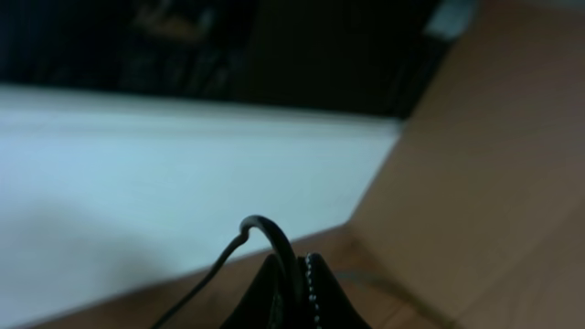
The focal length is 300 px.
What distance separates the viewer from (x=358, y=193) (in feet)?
3.106

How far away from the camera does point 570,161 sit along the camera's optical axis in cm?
60.2

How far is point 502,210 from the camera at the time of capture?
0.696 m

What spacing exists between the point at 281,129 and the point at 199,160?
0.545ft

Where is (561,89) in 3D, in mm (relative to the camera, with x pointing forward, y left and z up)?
(599, -545, 155)

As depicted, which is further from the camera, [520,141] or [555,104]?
[520,141]

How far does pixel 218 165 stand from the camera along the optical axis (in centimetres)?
51.9

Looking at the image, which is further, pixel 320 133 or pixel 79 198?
pixel 320 133

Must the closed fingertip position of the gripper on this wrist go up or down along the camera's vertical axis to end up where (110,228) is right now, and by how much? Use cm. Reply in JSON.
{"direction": "down", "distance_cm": 6.5}

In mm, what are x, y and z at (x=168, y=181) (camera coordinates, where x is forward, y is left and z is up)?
(471, 200, -26)

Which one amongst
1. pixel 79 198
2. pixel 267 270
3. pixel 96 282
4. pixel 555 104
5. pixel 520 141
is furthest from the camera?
pixel 520 141

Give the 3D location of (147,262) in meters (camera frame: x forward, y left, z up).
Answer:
(0.546, 0.272, -0.181)

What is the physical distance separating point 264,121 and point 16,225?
379 mm

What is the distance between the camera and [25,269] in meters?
0.408

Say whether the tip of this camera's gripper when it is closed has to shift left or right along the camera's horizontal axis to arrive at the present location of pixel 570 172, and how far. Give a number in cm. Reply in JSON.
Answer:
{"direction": "right", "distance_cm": 56.8}

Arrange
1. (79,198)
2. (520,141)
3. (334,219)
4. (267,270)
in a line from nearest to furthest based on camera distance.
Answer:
(267,270) → (79,198) → (520,141) → (334,219)

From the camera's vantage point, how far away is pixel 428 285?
836 millimetres

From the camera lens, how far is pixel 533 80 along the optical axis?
63.0 cm

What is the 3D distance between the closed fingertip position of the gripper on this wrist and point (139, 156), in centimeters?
39.1

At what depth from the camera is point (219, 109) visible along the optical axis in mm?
498

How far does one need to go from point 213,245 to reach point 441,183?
0.602 m

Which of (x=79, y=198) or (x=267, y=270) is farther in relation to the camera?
(x=79, y=198)

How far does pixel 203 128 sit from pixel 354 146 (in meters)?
0.424

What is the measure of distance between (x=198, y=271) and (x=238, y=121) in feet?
1.214

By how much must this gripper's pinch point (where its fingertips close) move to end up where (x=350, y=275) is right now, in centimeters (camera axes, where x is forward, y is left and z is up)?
(74.8, -16.0, -28.1)

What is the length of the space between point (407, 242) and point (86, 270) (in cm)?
78.2

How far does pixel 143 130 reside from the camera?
406 mm
